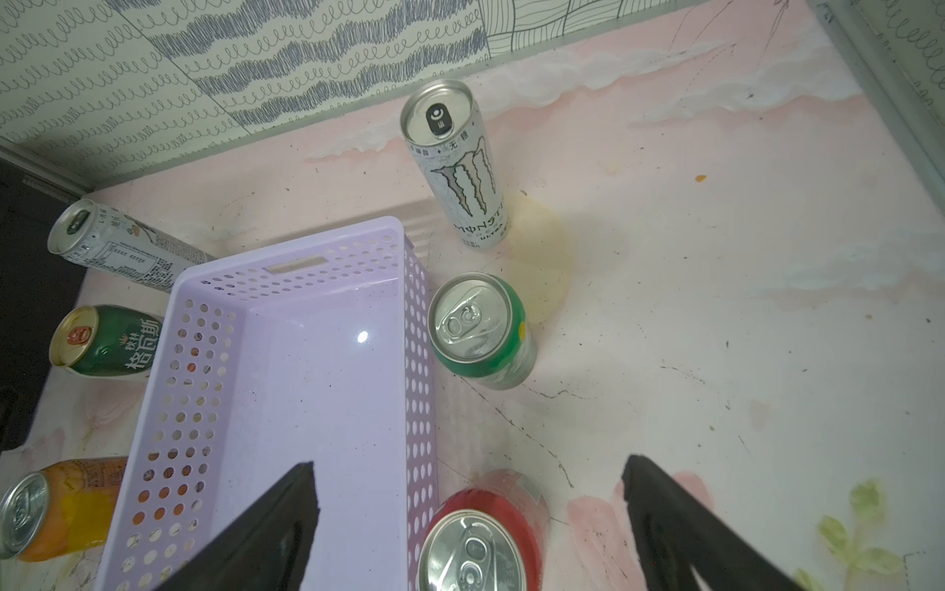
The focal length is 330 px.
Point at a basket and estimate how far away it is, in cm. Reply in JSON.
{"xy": [293, 374], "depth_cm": 35.9}
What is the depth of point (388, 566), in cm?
27.3
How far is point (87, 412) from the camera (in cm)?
42.7
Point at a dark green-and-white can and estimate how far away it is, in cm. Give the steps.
Location: (480, 335)
Endpoints: (433, 348), (525, 318)
Apparent size = √((525 − 433)² + (348 − 318)²) = 97 px
Real size ≈ 6.0 cm
Distance = focal length × real size / apparent size = 330 × 6.0 / 97 = 20.4 cm
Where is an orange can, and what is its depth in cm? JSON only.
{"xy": [83, 495], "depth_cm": 27.0}
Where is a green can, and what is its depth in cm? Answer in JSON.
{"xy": [103, 343], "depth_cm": 30.1}
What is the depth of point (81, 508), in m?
0.269
